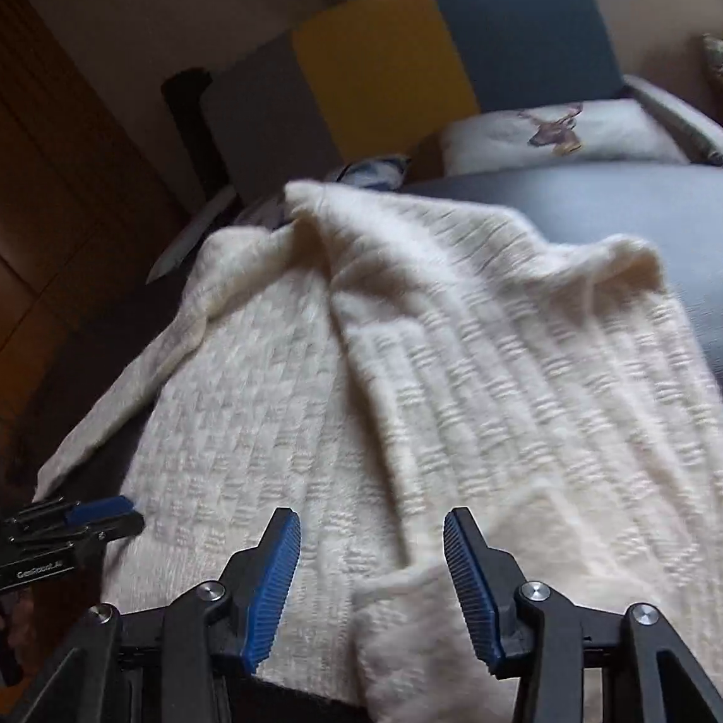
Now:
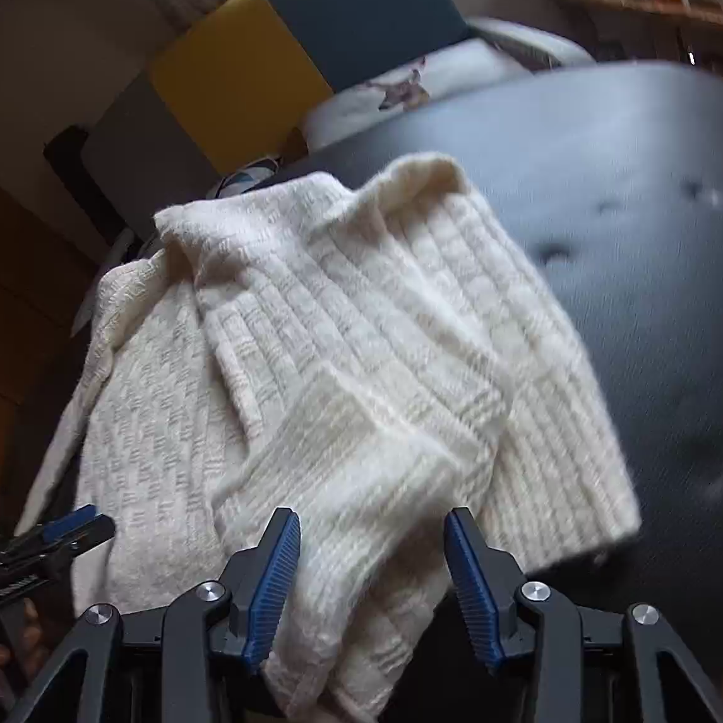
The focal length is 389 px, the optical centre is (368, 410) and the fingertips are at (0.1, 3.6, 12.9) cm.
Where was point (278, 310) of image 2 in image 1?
[456, 363]
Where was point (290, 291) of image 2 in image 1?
[472, 343]
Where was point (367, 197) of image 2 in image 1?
[583, 269]
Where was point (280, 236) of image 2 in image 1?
[456, 267]
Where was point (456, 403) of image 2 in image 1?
[668, 557]
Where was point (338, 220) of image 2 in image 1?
[544, 280]
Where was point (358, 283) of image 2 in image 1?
[560, 367]
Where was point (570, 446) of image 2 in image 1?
out of view
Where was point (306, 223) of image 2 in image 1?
[497, 267]
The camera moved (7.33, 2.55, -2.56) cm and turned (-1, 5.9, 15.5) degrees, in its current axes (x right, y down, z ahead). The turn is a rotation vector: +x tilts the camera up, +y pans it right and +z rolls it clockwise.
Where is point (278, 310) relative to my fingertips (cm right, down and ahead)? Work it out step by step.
Match in image 1: (456, 363)
Lens distortion: small
Corrected for the turn = (456, 363) rotated by (1, -5.9, -15.5) degrees = (399, 341)
Disparity in x = 399 - 278 = 121 px
Pixels from centre = 399 - 368 = 31 px
Depth = (focal length * move right - pixels from centre * move ahead) / disparity = (389 * 7.33 - 31 * (-2.56)) / 121 = (2851.37 - (-79.36)) / 121 = 2930.73 / 121 = 24.2 cm
Right of the camera ≈ -5.9 cm
Down from the camera ≈ -6.5 cm
From the fingertips = (right, down, depth) - fingertips = (-5.9, -6.5, 24.2) - (0.1, 3.6, 12.9) = (-6.0, -10.1, 11.3) cm
Between the fingers? no
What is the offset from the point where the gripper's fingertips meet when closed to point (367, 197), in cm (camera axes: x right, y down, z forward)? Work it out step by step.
Match in image 1: (583, 269)
Lens distortion: too large to triangulate
Estimated depth ≈ 21.4 cm
Right of the camera ≈ -0.1 cm
Down from the camera ≈ -13.2 cm
From the fingertips = (right, down, depth) - fingertips = (-0.1, -13.2, 21.4) - (0.1, 3.6, 12.9) = (-0.2, -16.8, 8.5) cm
Between the fingers? no
